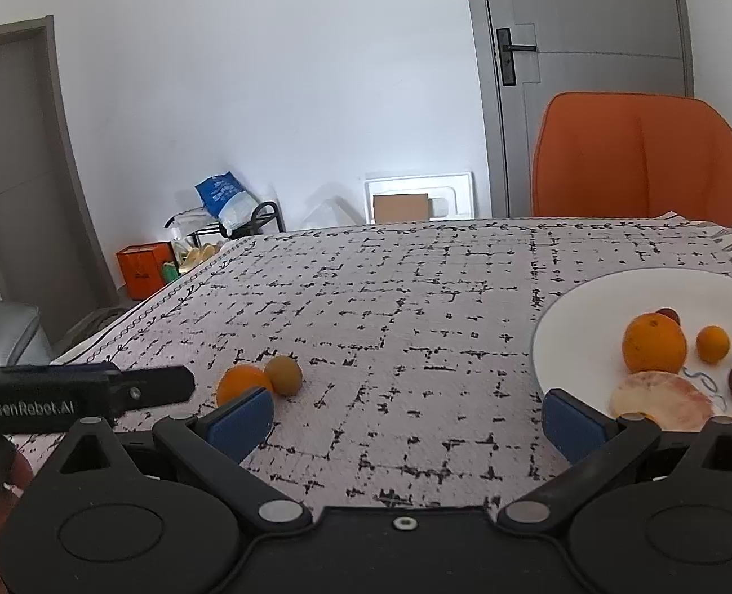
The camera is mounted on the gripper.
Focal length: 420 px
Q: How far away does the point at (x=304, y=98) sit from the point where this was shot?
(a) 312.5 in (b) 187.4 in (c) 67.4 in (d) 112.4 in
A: (c) 67.4 in
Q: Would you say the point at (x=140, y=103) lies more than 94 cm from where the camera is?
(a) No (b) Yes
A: (b) Yes
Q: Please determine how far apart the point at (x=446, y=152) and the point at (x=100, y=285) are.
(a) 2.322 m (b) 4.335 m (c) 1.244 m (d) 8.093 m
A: (a) 2.322 m
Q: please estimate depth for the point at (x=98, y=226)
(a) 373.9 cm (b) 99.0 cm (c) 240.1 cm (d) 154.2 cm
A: (c) 240.1 cm
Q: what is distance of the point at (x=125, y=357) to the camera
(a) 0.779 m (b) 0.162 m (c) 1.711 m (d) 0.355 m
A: (d) 0.355 m
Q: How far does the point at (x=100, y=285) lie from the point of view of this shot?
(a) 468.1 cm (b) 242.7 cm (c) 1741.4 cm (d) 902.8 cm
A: (b) 242.7 cm
